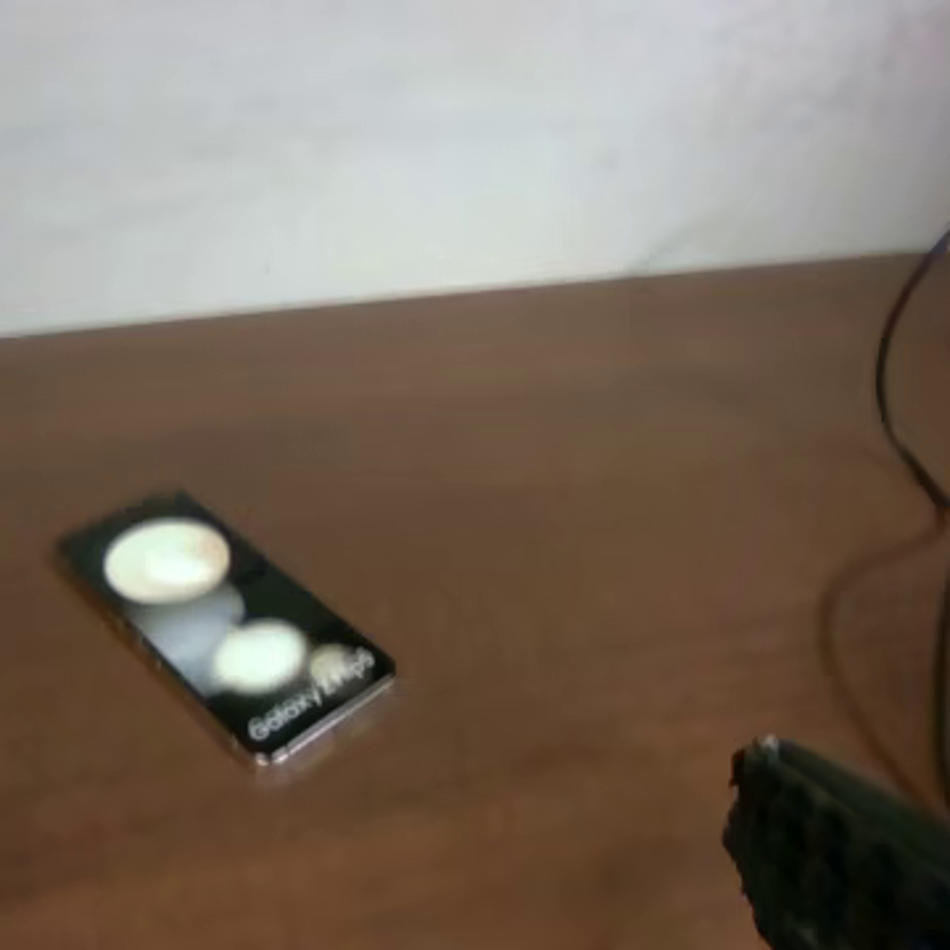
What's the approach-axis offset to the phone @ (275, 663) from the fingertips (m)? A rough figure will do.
0.20 meters

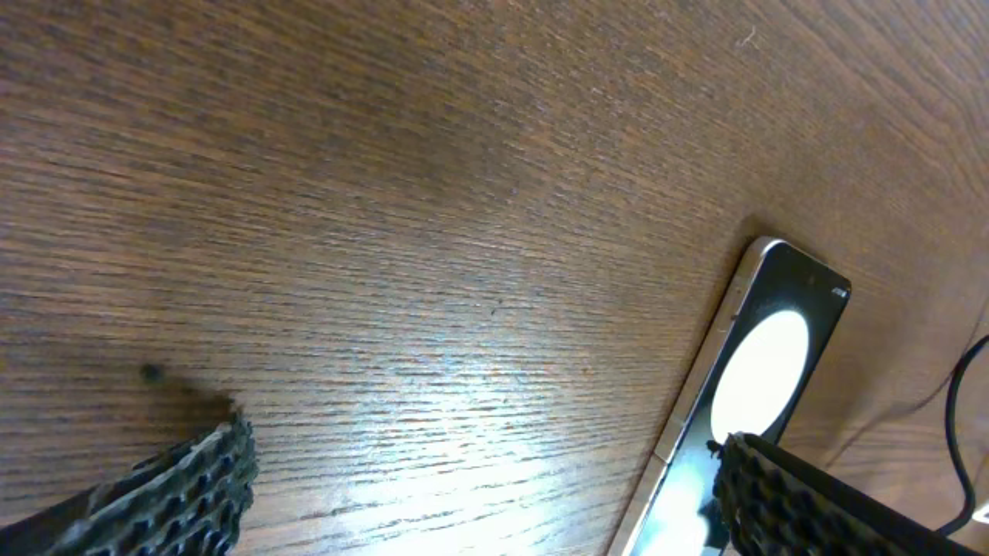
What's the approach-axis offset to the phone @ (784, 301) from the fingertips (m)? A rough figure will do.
0.08 meters

